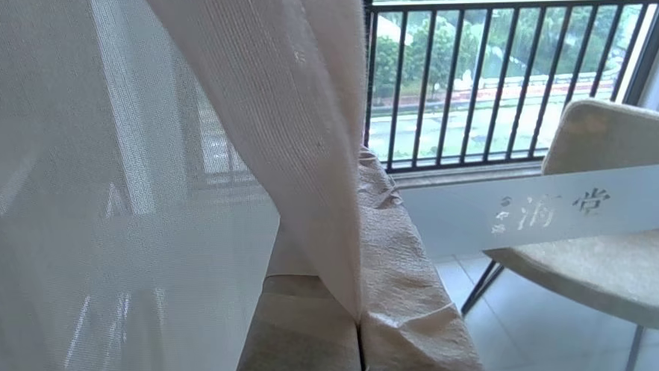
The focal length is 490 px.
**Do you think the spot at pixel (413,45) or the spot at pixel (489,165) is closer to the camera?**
spot at pixel (413,45)

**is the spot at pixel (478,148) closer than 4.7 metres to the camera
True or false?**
True.

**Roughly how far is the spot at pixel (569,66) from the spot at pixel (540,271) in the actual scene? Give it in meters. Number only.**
1.12

